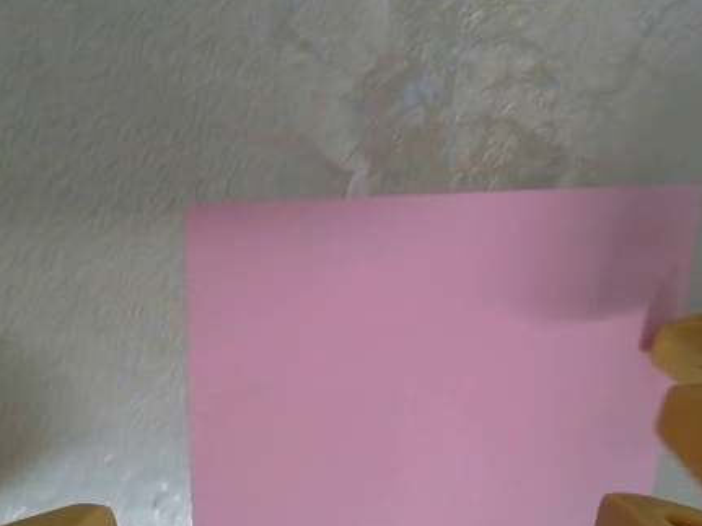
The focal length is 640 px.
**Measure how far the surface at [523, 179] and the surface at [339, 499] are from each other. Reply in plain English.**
The distance from the surface at [523, 179] to the surface at [339, 499] is 3.7 inches.

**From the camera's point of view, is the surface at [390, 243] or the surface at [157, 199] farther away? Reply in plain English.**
In terms of distance to the camera, between the surface at [157, 199] and the surface at [390, 243] the larger belongs to the surface at [390, 243].

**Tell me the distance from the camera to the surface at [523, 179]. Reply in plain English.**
From the viewpoint of this photo, the surface at [523, 179] is 6.6 inches away.

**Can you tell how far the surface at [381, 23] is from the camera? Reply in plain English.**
The distance between the lens and the surface at [381, 23] is 5.1 inches.

